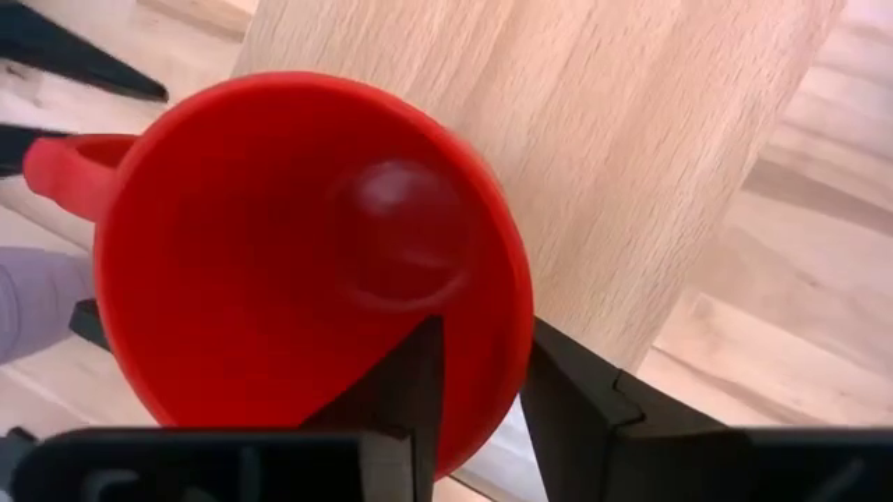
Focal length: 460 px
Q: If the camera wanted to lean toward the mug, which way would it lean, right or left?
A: Left.
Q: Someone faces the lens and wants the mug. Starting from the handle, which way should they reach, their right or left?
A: Left.
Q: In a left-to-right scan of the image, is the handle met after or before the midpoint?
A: Before.
